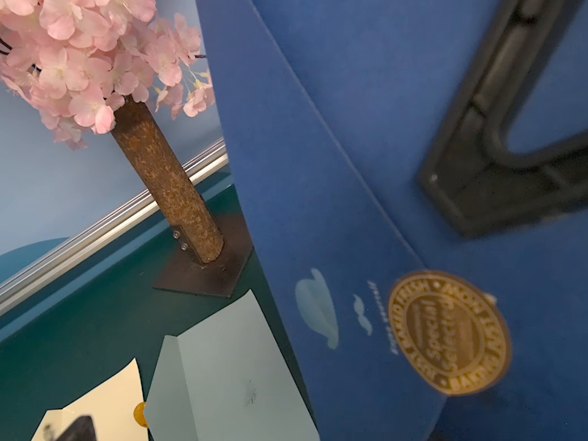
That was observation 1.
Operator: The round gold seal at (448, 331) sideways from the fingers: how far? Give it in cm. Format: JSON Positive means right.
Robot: {"right_cm": 3.7}
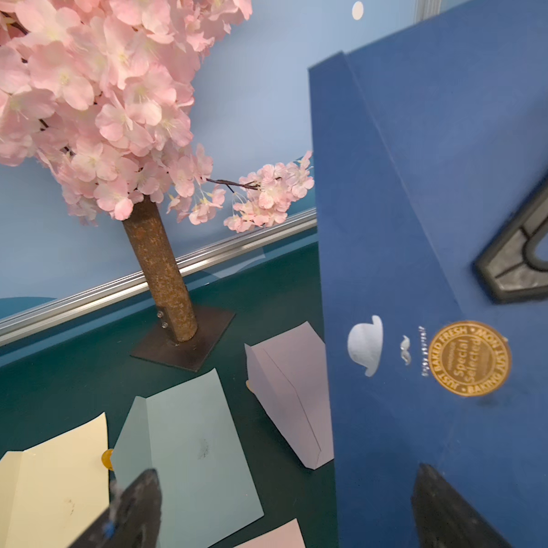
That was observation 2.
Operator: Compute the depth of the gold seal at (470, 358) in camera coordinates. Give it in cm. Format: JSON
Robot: {"answer_cm": 9.6}
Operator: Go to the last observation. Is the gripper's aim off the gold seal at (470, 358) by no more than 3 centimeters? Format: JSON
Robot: {"answer": false}
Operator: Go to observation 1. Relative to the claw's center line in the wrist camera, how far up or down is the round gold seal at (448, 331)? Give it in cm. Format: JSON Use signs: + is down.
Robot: {"down_cm": -3.7}
